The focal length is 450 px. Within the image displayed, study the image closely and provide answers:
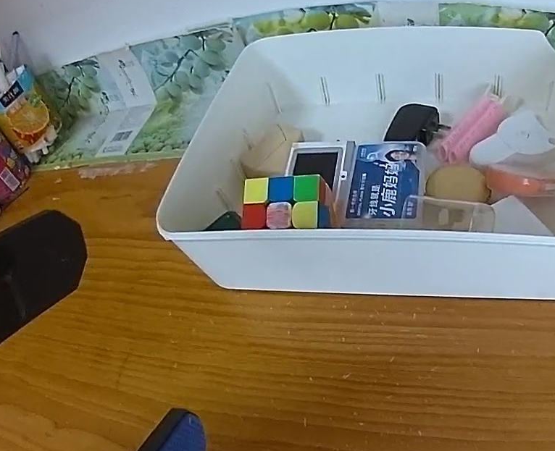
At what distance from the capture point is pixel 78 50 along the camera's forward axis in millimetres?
536

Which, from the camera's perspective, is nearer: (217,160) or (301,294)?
(301,294)

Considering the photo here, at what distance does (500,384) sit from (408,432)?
0.223ft

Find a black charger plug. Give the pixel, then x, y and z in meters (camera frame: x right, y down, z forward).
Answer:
(414,122), at (0.117, -0.093, 0.377)

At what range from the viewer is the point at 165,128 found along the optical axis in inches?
21.07

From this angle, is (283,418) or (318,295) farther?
(318,295)

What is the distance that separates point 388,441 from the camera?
249 mm

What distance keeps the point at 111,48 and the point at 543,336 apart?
0.57 metres

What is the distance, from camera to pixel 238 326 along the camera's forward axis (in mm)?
334

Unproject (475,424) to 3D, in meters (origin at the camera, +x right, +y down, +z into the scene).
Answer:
(0.118, 0.123, 0.236)

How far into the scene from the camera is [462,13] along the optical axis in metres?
0.36

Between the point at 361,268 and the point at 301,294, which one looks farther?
the point at 301,294

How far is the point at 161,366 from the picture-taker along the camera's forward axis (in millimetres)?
335

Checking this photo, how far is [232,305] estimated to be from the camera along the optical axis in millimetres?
348

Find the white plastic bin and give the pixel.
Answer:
(401, 263)

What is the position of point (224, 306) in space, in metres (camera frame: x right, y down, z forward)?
(-0.043, 0.062, 0.349)

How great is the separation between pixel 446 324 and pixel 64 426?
0.33 metres

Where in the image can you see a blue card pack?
[385, 191]

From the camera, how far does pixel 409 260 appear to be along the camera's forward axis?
0.26 meters

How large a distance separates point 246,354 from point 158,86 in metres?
0.39
